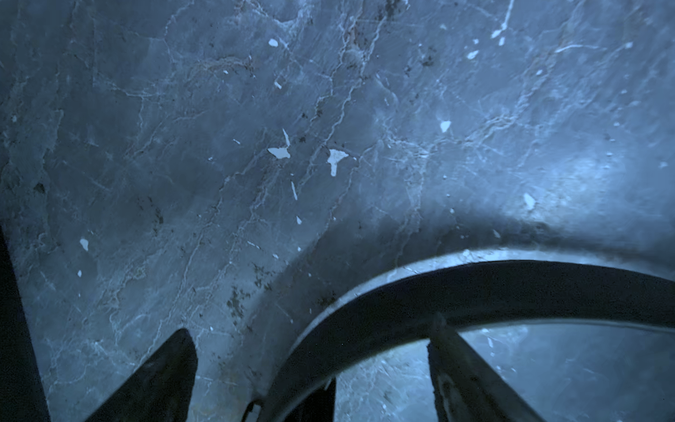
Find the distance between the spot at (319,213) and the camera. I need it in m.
0.136m
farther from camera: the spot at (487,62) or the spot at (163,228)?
the spot at (163,228)
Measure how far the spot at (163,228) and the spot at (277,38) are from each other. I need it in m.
0.096m
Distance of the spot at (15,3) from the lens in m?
0.116m
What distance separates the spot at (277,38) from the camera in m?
0.116m
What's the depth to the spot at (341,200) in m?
0.134m
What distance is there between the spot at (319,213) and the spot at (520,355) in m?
0.106m
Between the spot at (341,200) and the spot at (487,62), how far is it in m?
0.075m
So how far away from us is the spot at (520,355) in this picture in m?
0.151m
